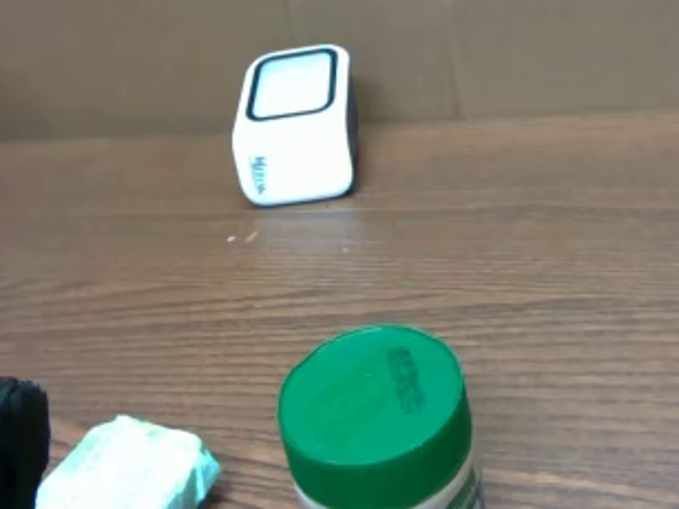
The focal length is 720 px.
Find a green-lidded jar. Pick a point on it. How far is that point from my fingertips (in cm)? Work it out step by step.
Where the fingertips would meet: at (388, 419), depth ~ 9.5 cm
Green-lidded jar: at (374, 401), depth ~ 24.1 cm
Ahead = object depth - fingertip depth = 24.1 - 9.5 = 14.6 cm
Right of the fingertips ~ -0.5 cm
Down from the fingertips ~ 4.8 cm
Distance = sqrt(ahead**2 + right**2 + down**2) = sqrt(14.6**2 + (-0.5)**2 + 4.8**2) = 15.4 cm
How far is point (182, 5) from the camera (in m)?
0.69
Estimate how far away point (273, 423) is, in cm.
35.2
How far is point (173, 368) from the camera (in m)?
0.41
